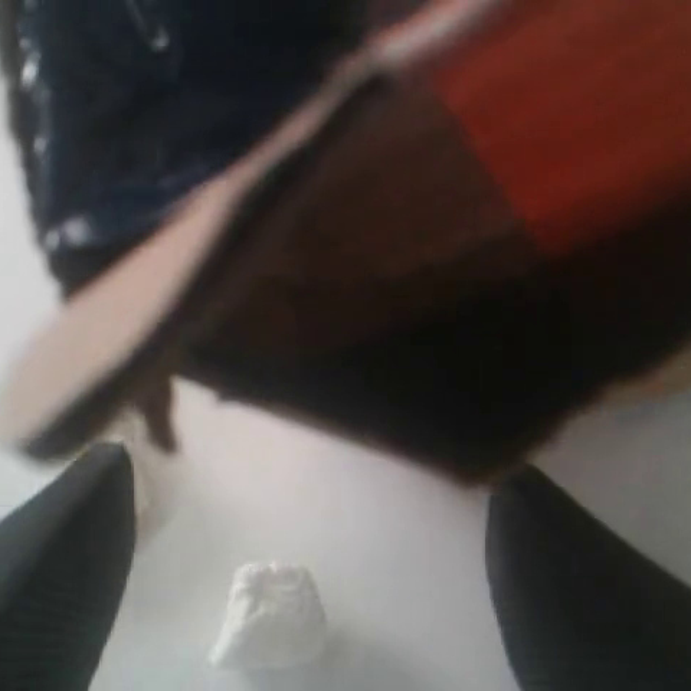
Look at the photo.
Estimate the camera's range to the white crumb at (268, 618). Close to 14.6 centimetres.
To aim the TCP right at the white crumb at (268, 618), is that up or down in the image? Down, in the image.
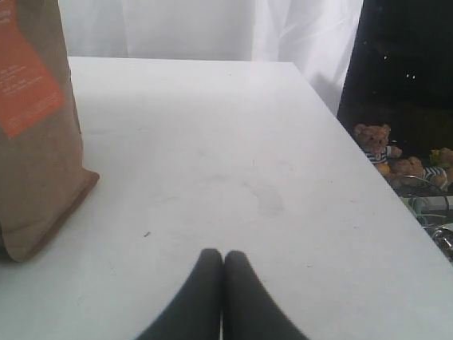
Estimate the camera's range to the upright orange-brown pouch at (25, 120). Close to 29.2 centimetres.
